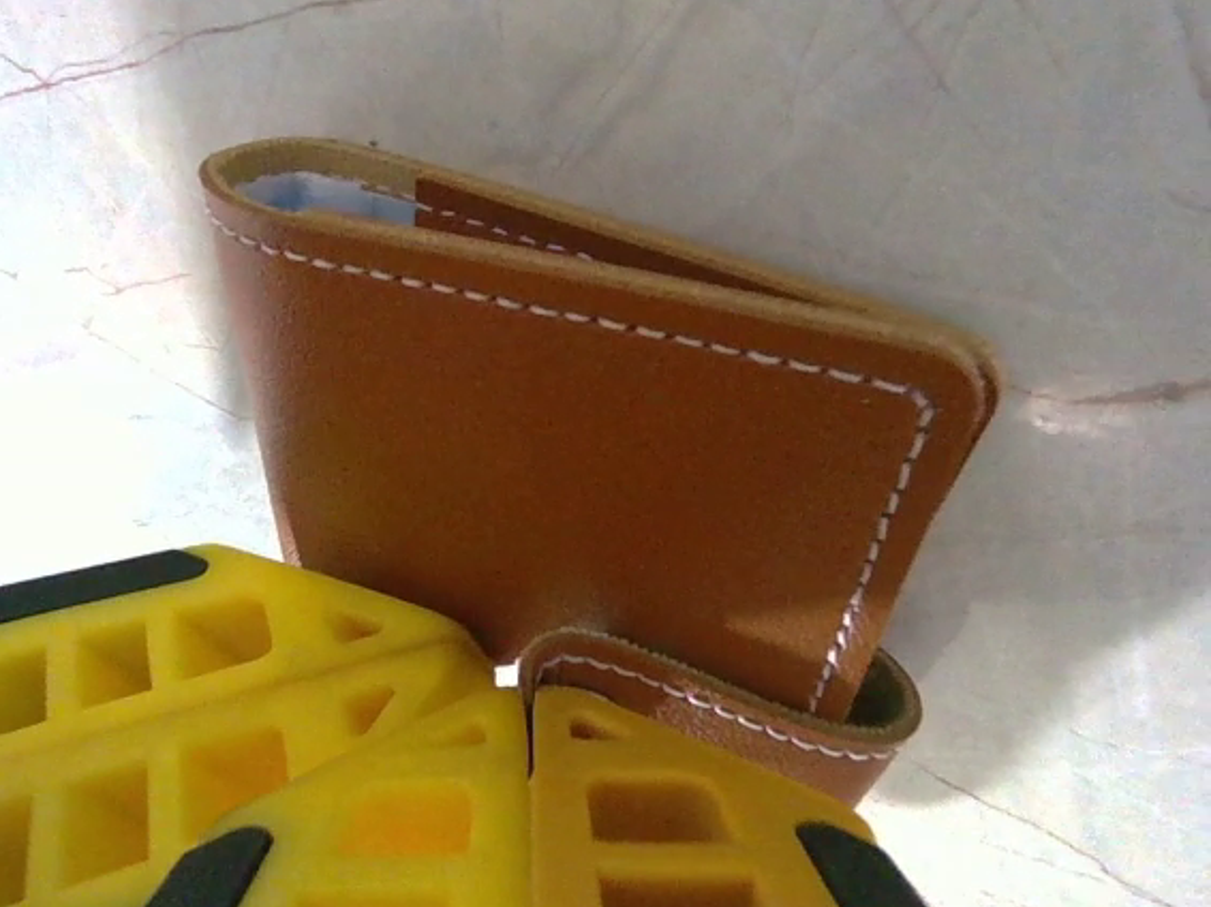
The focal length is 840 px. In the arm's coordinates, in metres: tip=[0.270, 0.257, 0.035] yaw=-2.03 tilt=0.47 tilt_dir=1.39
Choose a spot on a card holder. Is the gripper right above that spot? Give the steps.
Card holder: at (570, 460)
Spot straight below the gripper: (611, 588)
Error right in the image: about 0.001 m
Error up in the image: about 0.033 m
Image right, in the arm's axes = (cos(yaw), sin(yaw)) = (cos(-2.03), sin(-2.03)) = (-0.443, -0.896)
Image up, in the arm's axes = (-sin(yaw), cos(yaw)) = (0.896, -0.443)
Move = error right * image right + error up * image up = 0.001 * (-0.443, -0.896) + 0.033 * (0.896, -0.443) = (0.029, -0.016) m
Goal = tip + move = (0.270, 0.257) + (0.029, -0.016) = (0.299, 0.241) m
Distance to move = sqrt(0.029^2 + (-0.016)^2) = 0.033 m
Lined up (within 0.02 m)? 0.033 >= 0.02, so no
